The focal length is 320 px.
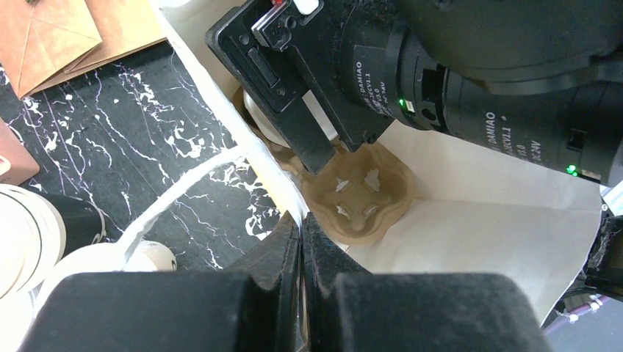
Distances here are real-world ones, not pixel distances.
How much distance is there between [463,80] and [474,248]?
0.492 feet

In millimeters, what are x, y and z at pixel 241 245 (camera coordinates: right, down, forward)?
(-75, 77, 370)

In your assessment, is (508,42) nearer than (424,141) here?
Yes

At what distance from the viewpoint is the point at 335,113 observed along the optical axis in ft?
0.510

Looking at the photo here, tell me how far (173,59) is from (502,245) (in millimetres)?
369

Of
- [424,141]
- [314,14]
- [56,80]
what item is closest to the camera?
[314,14]

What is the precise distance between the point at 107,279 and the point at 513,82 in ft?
0.294

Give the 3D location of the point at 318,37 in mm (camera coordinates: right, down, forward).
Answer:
(5, -60, 133)

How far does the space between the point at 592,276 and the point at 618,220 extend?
0.065m

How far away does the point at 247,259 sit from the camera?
8.8 centimetres

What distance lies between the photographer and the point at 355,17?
0.129 meters

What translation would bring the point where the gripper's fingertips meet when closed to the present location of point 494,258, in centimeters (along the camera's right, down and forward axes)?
(11.8, 3.1, 4.3)

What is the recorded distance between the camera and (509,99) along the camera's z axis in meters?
0.090

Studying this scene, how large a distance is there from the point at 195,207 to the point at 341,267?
31.3cm

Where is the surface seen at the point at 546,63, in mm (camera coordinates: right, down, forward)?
(53, -25, 69)

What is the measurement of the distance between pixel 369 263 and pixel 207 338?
0.286 meters

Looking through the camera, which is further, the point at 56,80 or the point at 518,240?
the point at 56,80

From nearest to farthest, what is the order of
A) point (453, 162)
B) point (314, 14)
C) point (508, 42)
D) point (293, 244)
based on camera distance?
1. point (508, 42)
2. point (293, 244)
3. point (314, 14)
4. point (453, 162)

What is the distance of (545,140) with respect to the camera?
8.9 cm

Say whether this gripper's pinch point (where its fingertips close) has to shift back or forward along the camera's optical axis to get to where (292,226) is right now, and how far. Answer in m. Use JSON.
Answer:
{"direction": "back", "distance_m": 0.030}

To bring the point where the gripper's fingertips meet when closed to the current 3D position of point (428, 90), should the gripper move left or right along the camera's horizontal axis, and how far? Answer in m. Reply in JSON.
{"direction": "right", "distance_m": 0.045}

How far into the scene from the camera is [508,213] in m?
0.198

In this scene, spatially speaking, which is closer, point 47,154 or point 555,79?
point 555,79

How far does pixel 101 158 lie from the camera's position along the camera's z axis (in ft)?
1.150

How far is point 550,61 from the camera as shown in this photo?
0.068 metres

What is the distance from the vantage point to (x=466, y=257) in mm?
211

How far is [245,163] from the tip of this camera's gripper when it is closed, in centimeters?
23.7
